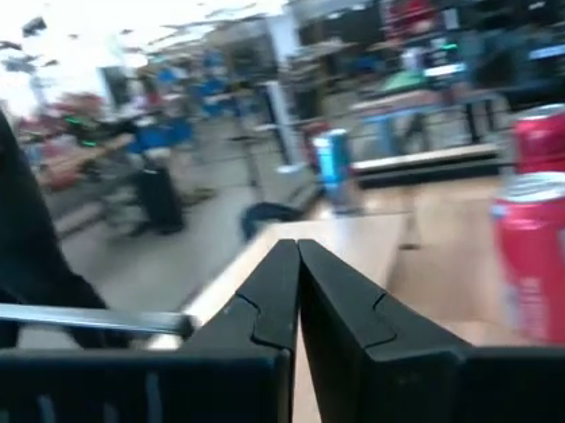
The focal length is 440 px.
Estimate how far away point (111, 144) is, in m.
3.977
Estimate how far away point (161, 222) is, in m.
3.859
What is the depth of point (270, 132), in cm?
474.4
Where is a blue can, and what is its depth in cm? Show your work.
Position in the image: (332, 142)
Opposite edges: (329, 132), (341, 181)
Apparent size = √((341 - 329)² + (181 - 132)²) = 50 px
Physical size ≈ 7.7 cm
Depth = focal length · physical size / apparent size = 440 · 7.7 / 50 = 67.8 cm
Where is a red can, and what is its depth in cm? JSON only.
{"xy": [542, 208], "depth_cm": 29.2}
